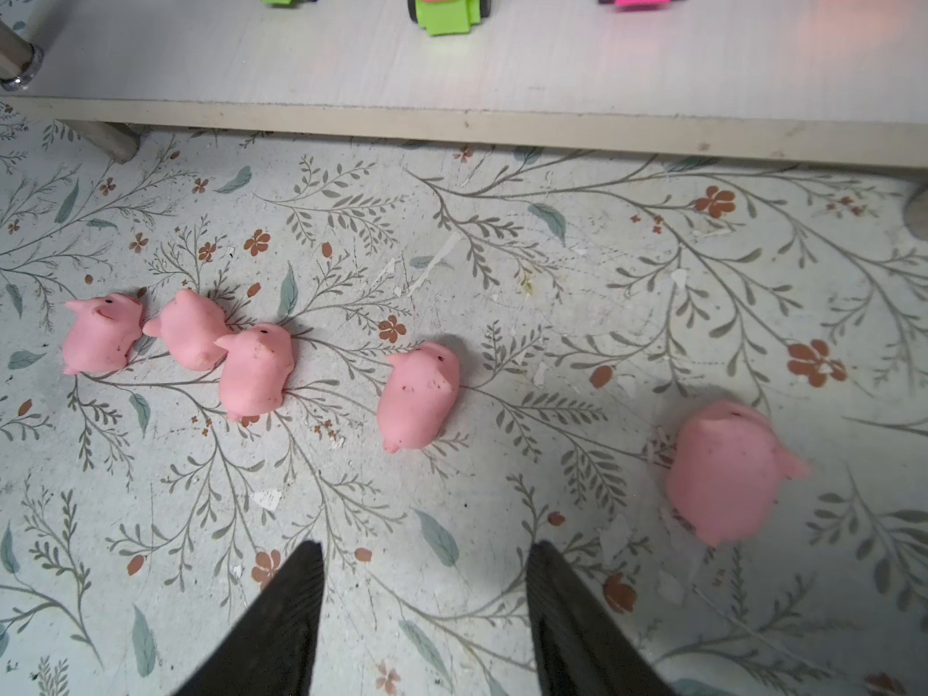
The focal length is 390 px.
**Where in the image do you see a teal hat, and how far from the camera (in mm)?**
not in view

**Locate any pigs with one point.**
(420, 395)

